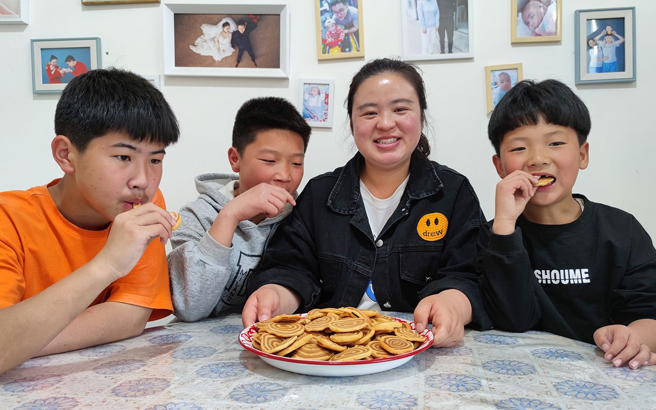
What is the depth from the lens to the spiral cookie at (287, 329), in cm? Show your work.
Opposite edges: (265, 329), (304, 330)
Actual size across the line of sight ≈ 6.3 cm
Size in the image = √((304 - 265)² + (330 - 329)²) = 39 px
Focal length ≈ 500 px
Depth = focal length · actual size / size in the image = 500 · 6.3 / 39 = 80.8 cm
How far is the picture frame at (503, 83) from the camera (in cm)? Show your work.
Opposite edges: (488, 65), (488, 114)
Actual size across the line of sight ≈ 17.6 cm
Size in the image = 114 - 65 = 49 px
Depth = focal length · actual size / size in the image = 500 · 17.6 / 49 = 179.6 cm
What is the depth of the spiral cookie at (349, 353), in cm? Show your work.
Opposite edges: (331, 358), (371, 351)
Actual size across the line of sight ≈ 6.0 cm
Size in the image = √((371 - 331)² + (358 - 351)²) = 41 px
Depth = focal length · actual size / size in the image = 500 · 6.0 / 41 = 73.2 cm
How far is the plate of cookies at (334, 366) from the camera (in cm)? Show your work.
Opposite edges: (238, 339), (431, 345)
Actual size across the line of sight ≈ 30.2 cm
Size in the image = √((431 - 238)² + (345 - 339)²) = 193 px
Depth = focal length · actual size / size in the image = 500 · 30.2 / 193 = 78.2 cm
